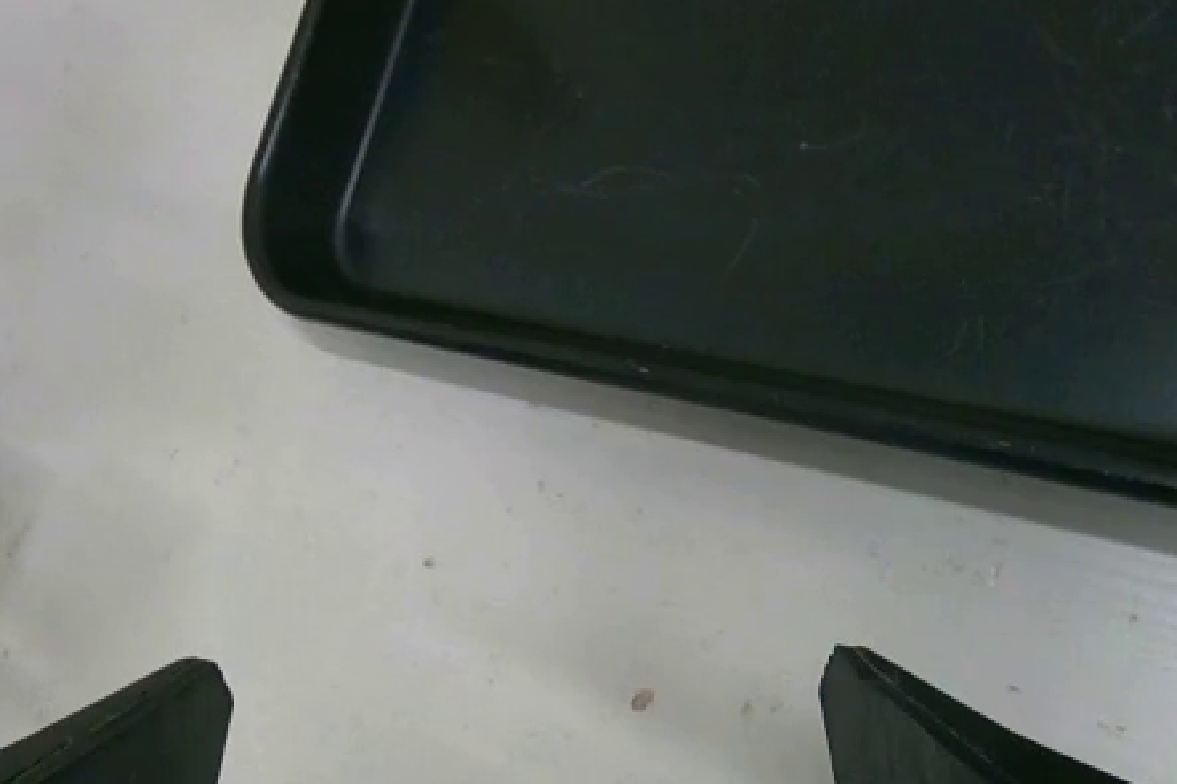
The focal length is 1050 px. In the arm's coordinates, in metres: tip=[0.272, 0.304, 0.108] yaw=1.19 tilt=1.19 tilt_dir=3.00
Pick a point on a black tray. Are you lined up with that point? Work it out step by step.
Black tray: at (1021, 184)
Spot straight below the gripper: (748, 718)
Error right in the picture: about 0.067 m
Error up in the picture: about 0.101 m
Picture right, in the arm's axes = (cos(yaw), sin(yaw)) = (cos(1.19), sin(1.19)) = (0.372, 0.928)
Picture up, in the arm's axes = (-sin(yaw), cos(yaw)) = (-0.928, 0.372)
Move = error right * picture right + error up * picture up = 0.067 * (0.372, 0.928) + 0.101 * (-0.928, 0.372) = (-0.069, 0.100) m
Goal = tip + move = (0.272, 0.304) + (-0.069, 0.100) = (0.203, 0.404) m
Length of the move = sqrt((-0.069)^2 + 0.100^2) = 0.121 m
Lined up (within 0.02 m)? 0.121 >= 0.02, so no
